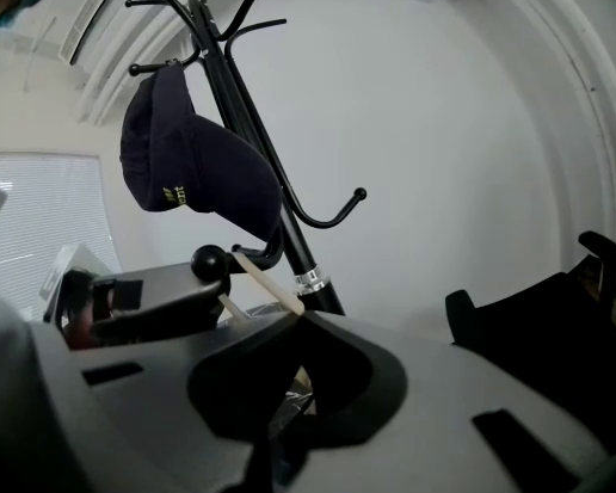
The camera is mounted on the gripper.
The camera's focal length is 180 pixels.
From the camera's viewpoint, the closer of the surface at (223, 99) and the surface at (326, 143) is the surface at (223, 99).
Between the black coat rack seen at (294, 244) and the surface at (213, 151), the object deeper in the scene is the black coat rack seen at (294, 244).
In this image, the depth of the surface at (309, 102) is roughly 26.6 inches.
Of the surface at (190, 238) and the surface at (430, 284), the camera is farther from the surface at (190, 238).
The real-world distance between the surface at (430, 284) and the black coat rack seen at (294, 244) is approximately 33.7 inches.
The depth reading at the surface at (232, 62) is 6.9 inches.
